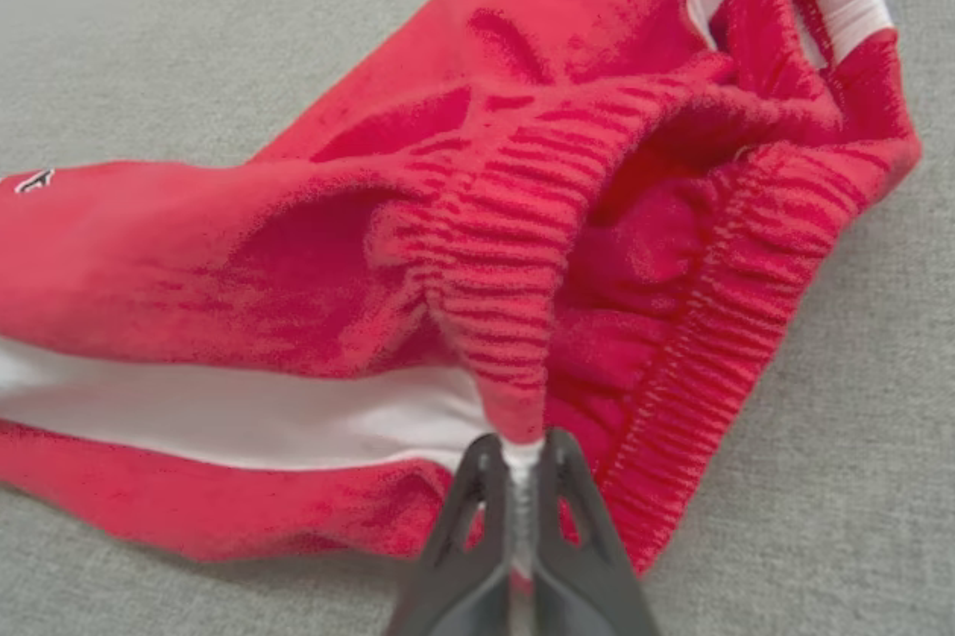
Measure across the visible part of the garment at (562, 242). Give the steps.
True size ~ 21.9 cm
Endpoints: (6, 482), (901, 97)
Size in pixels = sqrt((901 - 6)**2 + (482 - 97)**2) = 974 px
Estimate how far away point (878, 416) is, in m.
0.14
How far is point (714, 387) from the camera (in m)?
0.12
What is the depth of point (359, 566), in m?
0.14
